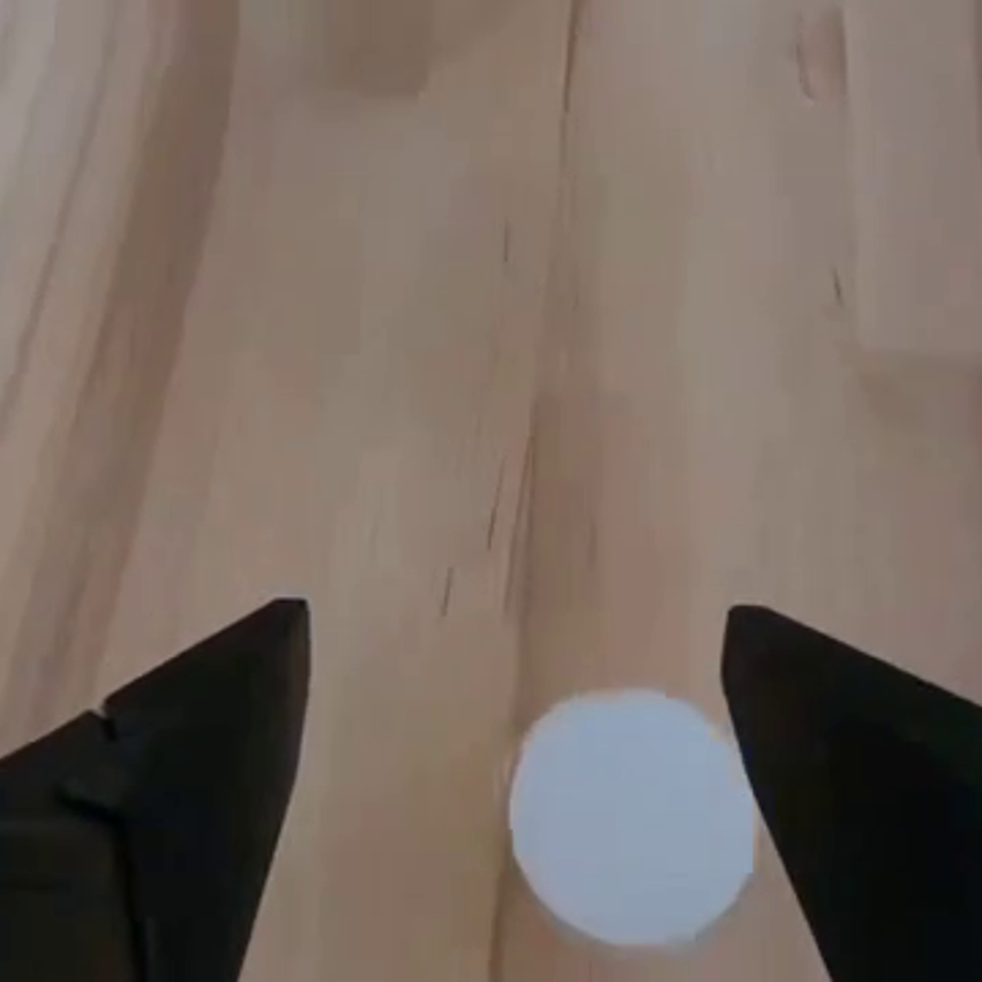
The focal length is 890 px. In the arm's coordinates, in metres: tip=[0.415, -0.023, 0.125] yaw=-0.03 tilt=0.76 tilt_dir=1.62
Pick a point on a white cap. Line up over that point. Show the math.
White cap: pixel (634, 814)
Where the gripper would land: (533, 733)
Offset right in the image ~ 0.017 m
Offset up in the image ~ -0.014 m
Image right, in the arm's axes = (cos(yaw), sin(yaw)) = (cos(-0.03), sin(-0.03)) = (1.000, -0.030)
Image up, in the arm's axes = (-sin(yaw), cos(yaw)) = (0.030, 1.000)
Move = offset right * image right + offset up * image up = 0.017 * (1.000, -0.030) + (-0.014) * (0.030, 1.000) = (0.017, -0.015) m
Goal = tip + move = (0.415, -0.023) + (0.017, -0.015) = (0.432, -0.038) m
Length of the move = sqrt(0.017**2 + (-0.015)**2) = 0.023 m
Lined up before the move (within 0.02 m)? 0.023 >= 0.02, so no
